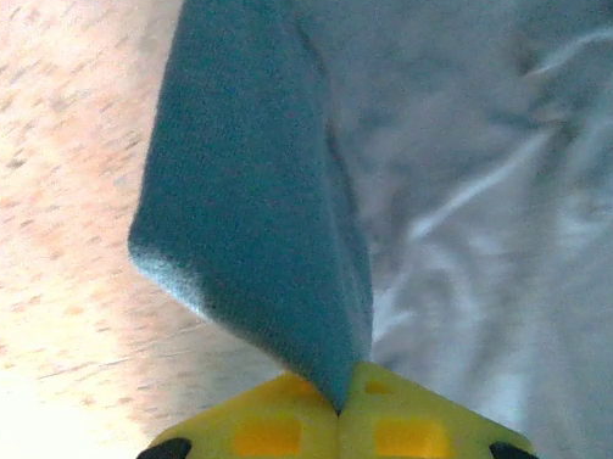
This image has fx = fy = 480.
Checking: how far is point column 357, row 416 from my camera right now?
approx. 7.0 centimetres
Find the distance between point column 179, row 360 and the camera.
approx. 21.2 centimetres
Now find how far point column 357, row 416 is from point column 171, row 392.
approx. 16.4 centimetres
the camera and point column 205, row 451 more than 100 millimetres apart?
nope
